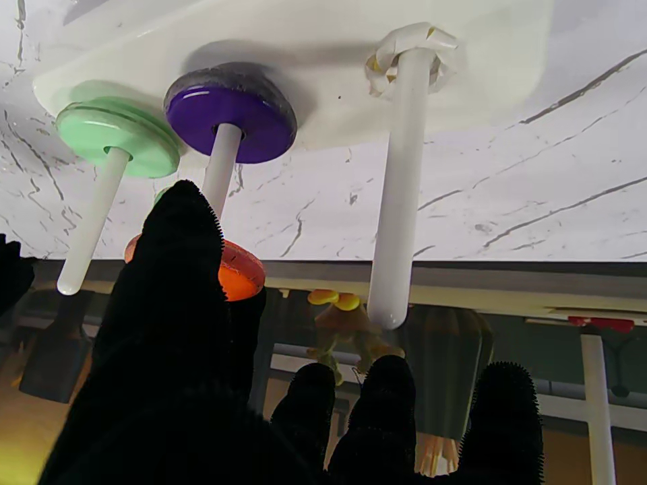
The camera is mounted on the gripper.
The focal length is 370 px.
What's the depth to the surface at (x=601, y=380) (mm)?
About 497 mm from the camera.
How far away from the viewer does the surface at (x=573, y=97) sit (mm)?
Around 176 mm.
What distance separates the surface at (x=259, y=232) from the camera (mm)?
Approximately 371 mm.
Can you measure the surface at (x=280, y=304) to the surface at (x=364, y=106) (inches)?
They're about 22.5 in apart.
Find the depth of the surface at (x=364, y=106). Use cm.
Looks like 14.9 cm.
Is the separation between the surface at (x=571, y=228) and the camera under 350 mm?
Yep
